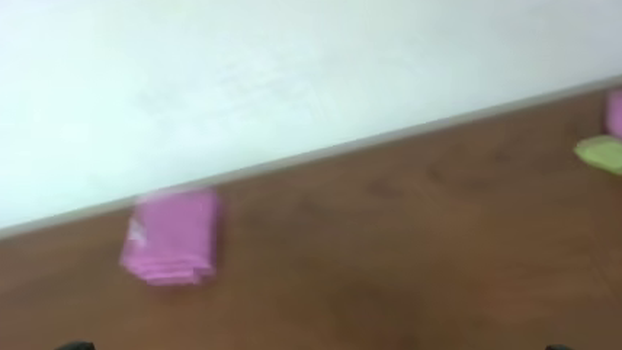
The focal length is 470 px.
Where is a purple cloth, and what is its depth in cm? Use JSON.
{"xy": [172, 225], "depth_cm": 66.8}
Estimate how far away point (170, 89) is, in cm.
68.9
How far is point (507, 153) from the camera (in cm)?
73.5
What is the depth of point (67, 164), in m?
0.749
